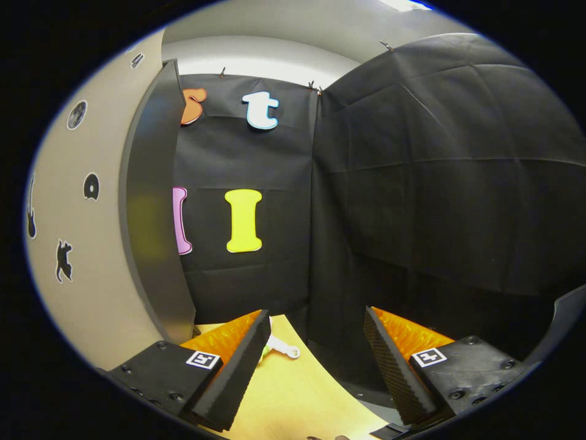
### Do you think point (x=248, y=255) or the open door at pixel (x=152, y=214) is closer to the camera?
The open door at pixel (x=152, y=214) is closer.

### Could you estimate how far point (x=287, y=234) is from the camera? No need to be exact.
It's roughly 906 mm from the lens.

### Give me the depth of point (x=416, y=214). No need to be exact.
472 mm.

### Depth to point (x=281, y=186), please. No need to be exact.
872 mm, roughly.

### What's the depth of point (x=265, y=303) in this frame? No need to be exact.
886 mm, roughly.

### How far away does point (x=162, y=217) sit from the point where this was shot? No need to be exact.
Roughly 429 mm from the viewpoint.

